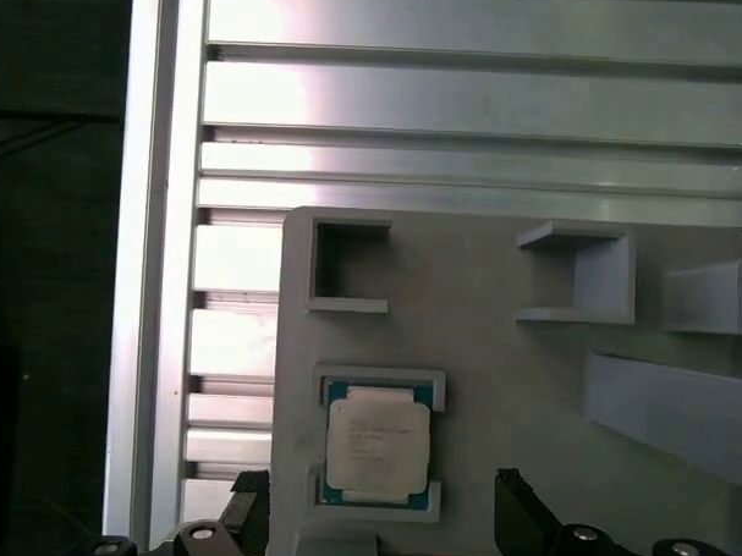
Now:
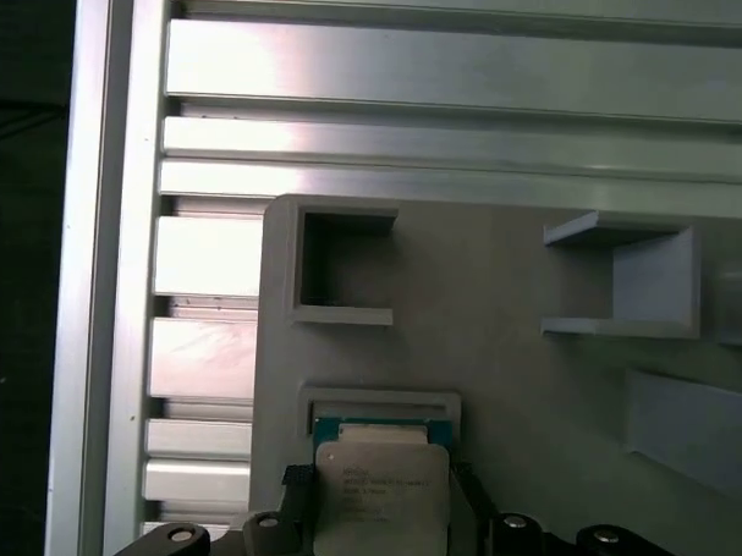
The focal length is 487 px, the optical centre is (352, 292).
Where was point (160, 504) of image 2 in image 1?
[198, 465]
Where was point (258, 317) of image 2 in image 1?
[278, 308]
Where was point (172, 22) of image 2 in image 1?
[209, 64]
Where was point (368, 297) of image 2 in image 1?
[371, 292]
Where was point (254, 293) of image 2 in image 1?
[276, 289]
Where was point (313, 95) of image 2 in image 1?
[326, 124]
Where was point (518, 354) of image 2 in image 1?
[496, 339]
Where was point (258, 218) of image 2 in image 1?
[279, 226]
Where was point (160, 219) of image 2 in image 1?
[198, 227]
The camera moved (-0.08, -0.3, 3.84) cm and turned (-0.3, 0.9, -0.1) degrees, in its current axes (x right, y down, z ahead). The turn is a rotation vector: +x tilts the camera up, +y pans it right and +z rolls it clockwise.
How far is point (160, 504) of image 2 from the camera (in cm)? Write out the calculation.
In image 1: (198, 465)
Lens distortion: small
Without the rotation = (198, 465) rotated by (0.3, -0.9, 0.1) degrees = (190, 463)
Disparity in y = 463 - 504 = -41 px
Pixels from centre = 463 - 292 = 171 px
Depth = (focal length * move down - pixels from centre * move ahead) / disparity = (487 * (-0.3) - 171 * 3.84) / (-41) = (-146.1 - 656.64) / (-41) = -802.74 / (-41) = 19.6 cm
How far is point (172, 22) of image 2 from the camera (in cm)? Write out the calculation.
In image 1: (209, 64)
Lens distortion: small
Without the rotation = (209, 64) rotated by (0.3, -0.9, 0.1) degrees = (201, 60)
Disparity in y = 60 - 22 = 38 px
Pixels from centre = 60 - 292 = -232 px
Depth = (focal length * move down - pixels from centre * move ahead) / disparity = (487 * (-0.3) - (-232) * 3.84) / 38 = (-146.1 - (-890.88)) / 38 = 744.78 / 38 = 19.6 cm
